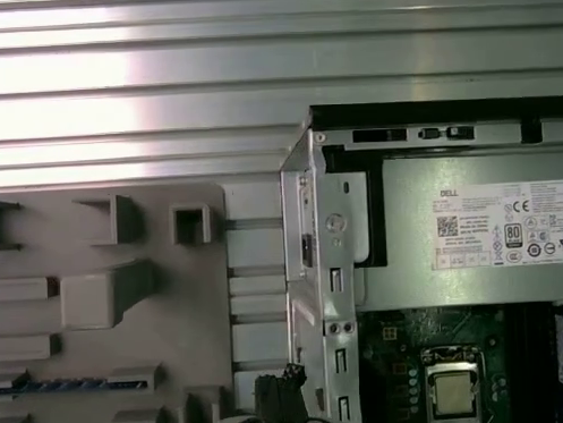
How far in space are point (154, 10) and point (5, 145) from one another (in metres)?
0.17

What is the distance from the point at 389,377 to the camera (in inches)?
14.42

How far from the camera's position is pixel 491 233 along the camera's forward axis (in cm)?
23.5

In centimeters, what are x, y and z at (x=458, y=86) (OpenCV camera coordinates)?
(15.4, -10.9, 40.4)

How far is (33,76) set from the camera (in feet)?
1.21

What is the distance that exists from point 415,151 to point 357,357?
0.10 metres

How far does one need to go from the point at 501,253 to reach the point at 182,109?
0.872 ft

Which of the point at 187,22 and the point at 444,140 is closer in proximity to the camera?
the point at 444,140

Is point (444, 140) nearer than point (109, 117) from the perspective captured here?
Yes

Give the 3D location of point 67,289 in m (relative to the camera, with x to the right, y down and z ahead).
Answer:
(-0.112, 0.041, 0.225)

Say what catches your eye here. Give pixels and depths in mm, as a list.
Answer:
- grey fixture (92,304): 226 mm

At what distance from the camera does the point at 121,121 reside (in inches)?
14.72

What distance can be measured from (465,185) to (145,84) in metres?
0.27

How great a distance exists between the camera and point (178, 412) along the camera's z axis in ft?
1.08

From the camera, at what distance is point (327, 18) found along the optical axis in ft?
1.29

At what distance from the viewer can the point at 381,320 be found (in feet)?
1.21

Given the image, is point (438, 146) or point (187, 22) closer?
point (438, 146)

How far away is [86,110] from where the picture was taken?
37.2 cm
